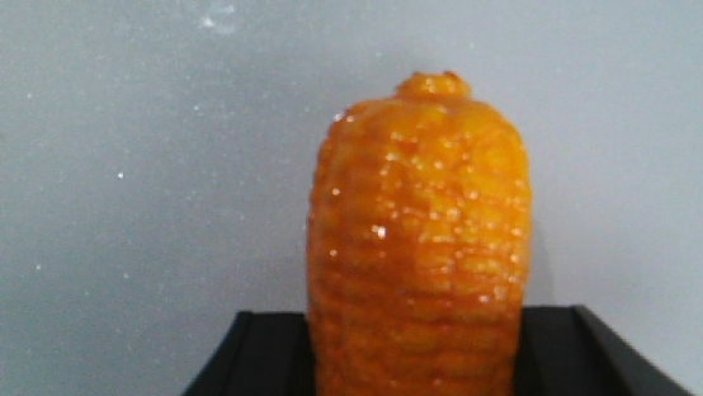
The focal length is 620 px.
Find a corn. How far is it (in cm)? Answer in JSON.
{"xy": [419, 303], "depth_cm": 9.7}
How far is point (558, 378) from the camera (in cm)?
9.3
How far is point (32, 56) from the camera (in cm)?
14.6
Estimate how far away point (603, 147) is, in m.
0.150
